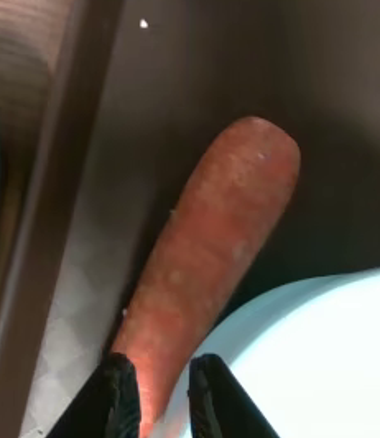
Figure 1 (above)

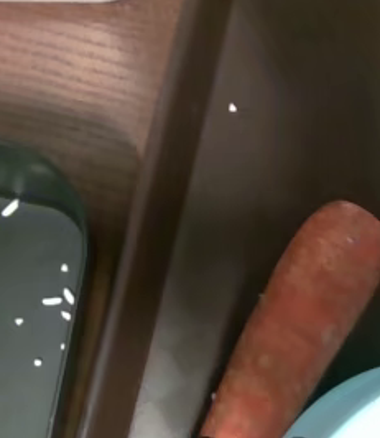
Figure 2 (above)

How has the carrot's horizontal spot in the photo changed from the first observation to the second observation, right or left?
right
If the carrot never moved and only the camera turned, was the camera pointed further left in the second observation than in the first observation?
yes
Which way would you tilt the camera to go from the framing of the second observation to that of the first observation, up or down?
down
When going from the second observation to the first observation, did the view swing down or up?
down
